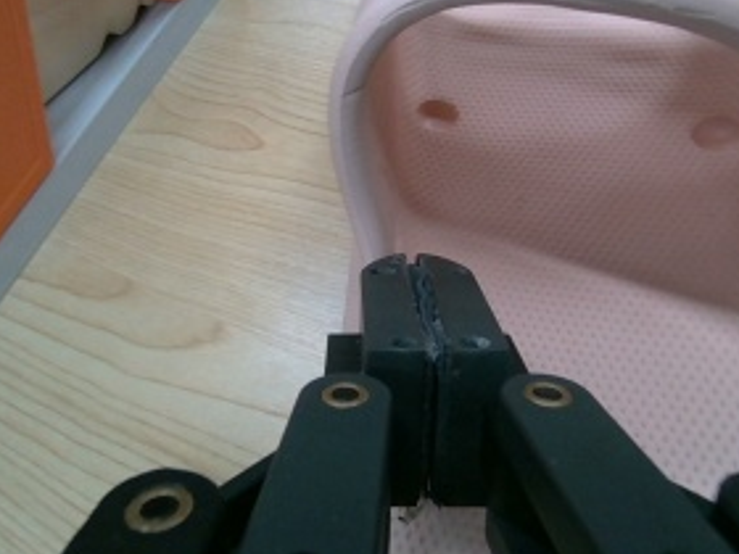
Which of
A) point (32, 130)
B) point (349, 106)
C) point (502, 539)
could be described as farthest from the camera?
point (32, 130)

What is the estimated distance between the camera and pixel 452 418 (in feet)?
0.260

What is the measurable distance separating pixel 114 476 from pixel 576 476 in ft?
0.408

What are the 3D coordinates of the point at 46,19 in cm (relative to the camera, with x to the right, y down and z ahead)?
(-10.0, -8.0, 17.5)

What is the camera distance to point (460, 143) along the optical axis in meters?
0.164

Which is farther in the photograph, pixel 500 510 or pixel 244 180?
pixel 244 180

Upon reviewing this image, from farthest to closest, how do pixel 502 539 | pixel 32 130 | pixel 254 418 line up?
pixel 32 130
pixel 254 418
pixel 502 539

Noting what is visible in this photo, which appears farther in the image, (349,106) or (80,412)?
(80,412)

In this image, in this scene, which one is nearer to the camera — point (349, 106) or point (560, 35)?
point (349, 106)

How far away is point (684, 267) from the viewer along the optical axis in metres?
0.127

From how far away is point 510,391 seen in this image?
0.241 feet

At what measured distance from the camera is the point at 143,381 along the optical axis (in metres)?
0.154

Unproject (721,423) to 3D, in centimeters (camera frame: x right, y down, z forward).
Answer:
(6.2, 2.6, 10.1)

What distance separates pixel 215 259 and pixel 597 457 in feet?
0.419

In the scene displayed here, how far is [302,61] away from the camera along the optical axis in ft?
0.633

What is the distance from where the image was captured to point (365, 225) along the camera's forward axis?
5.05 inches

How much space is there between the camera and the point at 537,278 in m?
0.141

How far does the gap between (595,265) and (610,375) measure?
0.032 meters

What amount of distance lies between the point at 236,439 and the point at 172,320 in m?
0.040

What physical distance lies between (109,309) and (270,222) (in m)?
0.053

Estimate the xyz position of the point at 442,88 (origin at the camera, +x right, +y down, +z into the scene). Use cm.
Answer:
(2.1, -5.6, 16.9)

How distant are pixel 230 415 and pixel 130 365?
3.4 cm

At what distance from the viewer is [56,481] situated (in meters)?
0.146
